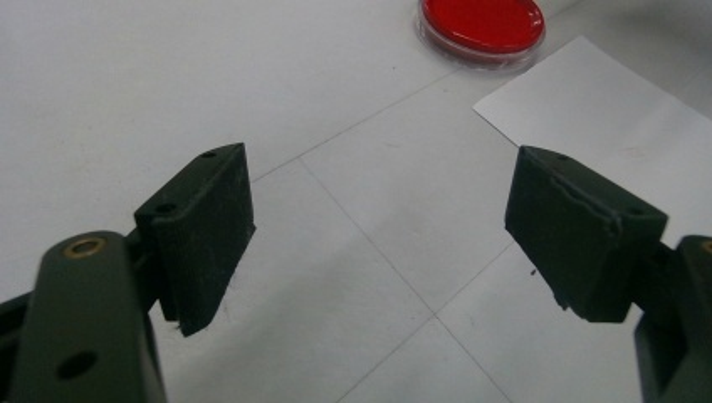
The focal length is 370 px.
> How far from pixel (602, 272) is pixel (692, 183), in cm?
17.5 centimetres.
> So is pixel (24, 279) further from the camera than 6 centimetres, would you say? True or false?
True.
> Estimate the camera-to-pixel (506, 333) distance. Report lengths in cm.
14.0 centimetres.
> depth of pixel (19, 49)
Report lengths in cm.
19.2 centimetres.
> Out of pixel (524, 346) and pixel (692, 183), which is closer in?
Pixel (524, 346).
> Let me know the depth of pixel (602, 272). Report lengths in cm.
6.8 centimetres.
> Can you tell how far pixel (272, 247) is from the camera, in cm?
15.0 centimetres.
